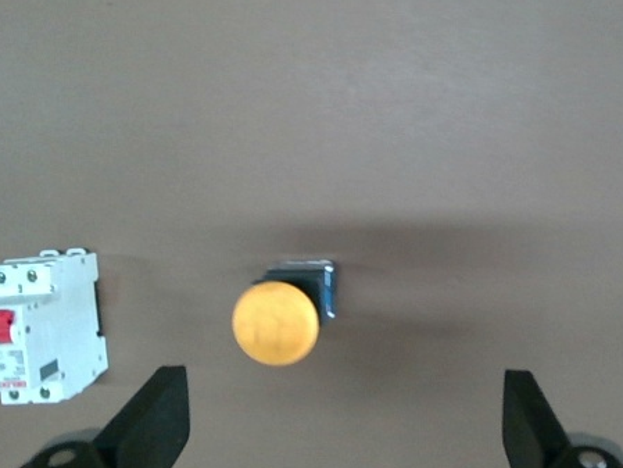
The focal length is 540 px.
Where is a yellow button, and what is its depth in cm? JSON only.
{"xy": [274, 317], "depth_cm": 24.4}
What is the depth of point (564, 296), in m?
0.314
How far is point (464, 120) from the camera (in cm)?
31.0
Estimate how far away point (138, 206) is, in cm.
32.2
